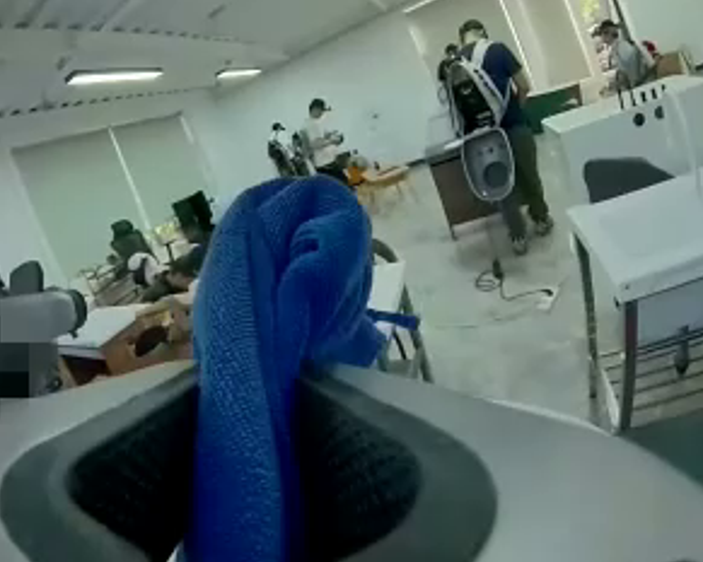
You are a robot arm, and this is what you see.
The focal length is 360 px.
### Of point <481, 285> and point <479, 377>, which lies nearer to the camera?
Point <479, 377> is nearer the lens.

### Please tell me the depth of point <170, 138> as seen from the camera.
About 13.8 feet from the camera.

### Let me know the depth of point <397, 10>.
I'd estimate 13.2 feet.

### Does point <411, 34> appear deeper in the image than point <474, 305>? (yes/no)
yes

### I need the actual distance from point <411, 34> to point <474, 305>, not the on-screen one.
Roughly 12.7 feet.

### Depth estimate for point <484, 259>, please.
Its depth is about 8.8 feet.

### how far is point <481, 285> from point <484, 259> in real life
Somewhere around 1.1 feet.

